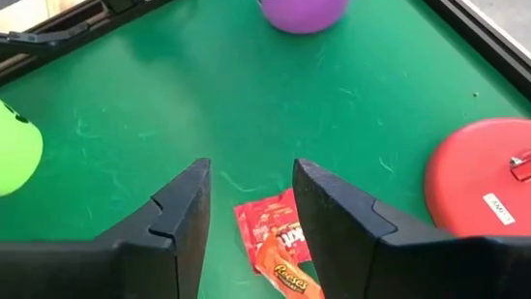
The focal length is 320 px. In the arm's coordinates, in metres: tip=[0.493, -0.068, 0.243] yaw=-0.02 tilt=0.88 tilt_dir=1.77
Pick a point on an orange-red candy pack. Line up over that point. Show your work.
Orange-red candy pack: pixel (276, 245)
Spot straight below the gripper: (302, 251)
Gap right in the image ≈ -0.023 m
Gap up in the image ≈ 0.004 m
Image right, in the arm's axes = (cos(yaw), sin(yaw)) = (cos(-0.02), sin(-0.02)) = (1.000, -0.020)
Image up, in the arm's axes = (-sin(yaw), cos(yaw)) = (0.020, 1.000)
Move = gap right * image right + gap up * image up = -0.023 * (1.000, -0.020) + 0.004 * (0.020, 1.000) = (-0.023, 0.004) m
Goal = tip + move = (0.493, -0.068) + (-0.023, 0.004) = (0.470, -0.064) m
Distance to move = sqrt((-0.023)^2 + 0.004^2) = 0.023 m
Lined up before moving (within 0.02 m)? 0.023 >= 0.02, so no
